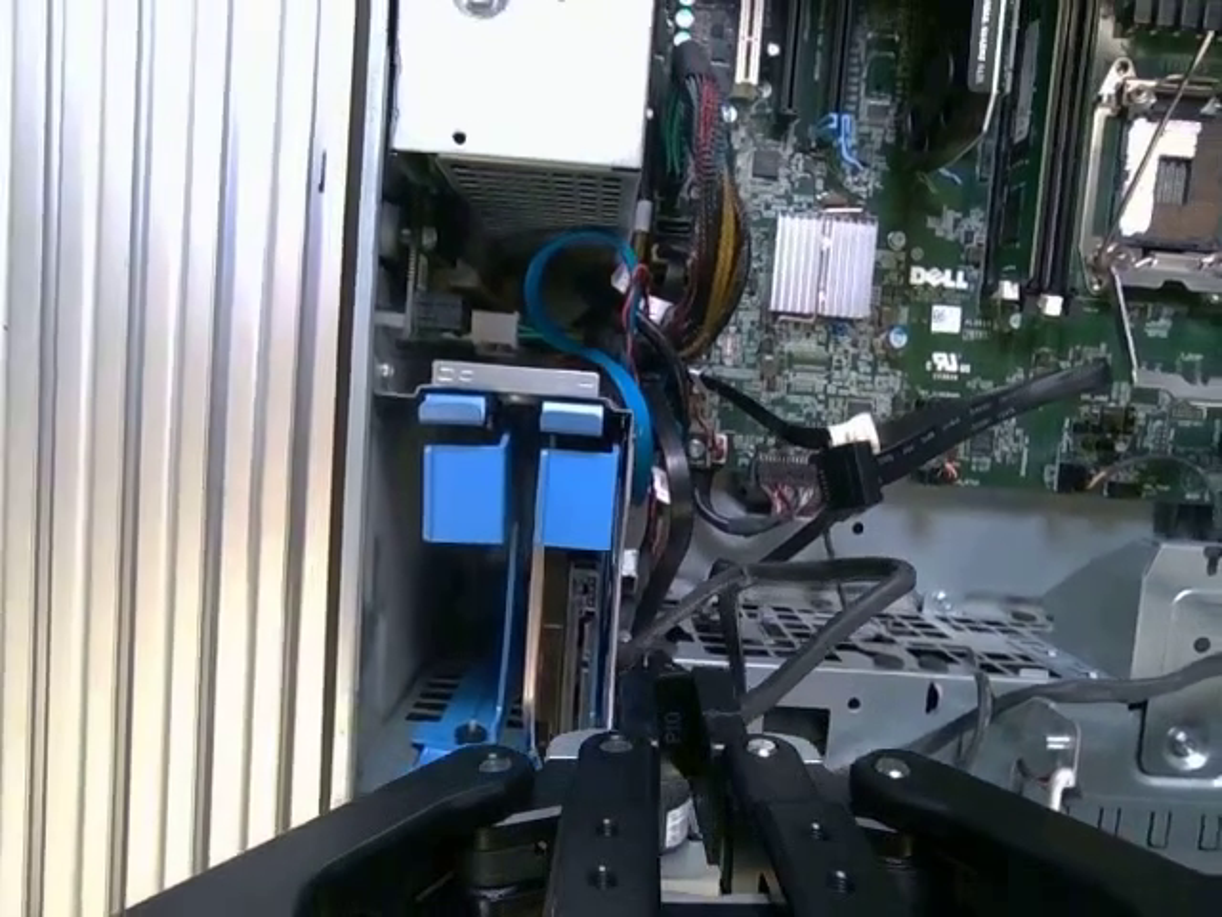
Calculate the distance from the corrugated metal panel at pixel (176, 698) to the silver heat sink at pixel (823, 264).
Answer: about 36.2 centimetres
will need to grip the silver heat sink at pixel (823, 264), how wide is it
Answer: about 4.3 centimetres
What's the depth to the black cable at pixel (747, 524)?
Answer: about 33.3 centimetres
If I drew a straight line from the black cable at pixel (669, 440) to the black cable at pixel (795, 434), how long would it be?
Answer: about 11.3 centimetres
